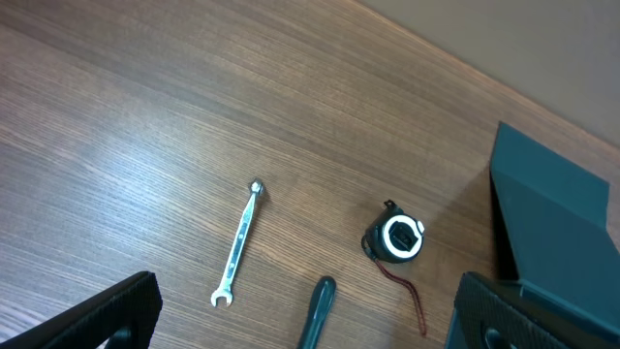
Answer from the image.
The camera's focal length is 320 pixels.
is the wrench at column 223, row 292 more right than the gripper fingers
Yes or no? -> no
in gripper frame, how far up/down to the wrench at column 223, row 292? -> down 162 millimetres
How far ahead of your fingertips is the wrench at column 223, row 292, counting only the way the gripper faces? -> 152 millimetres
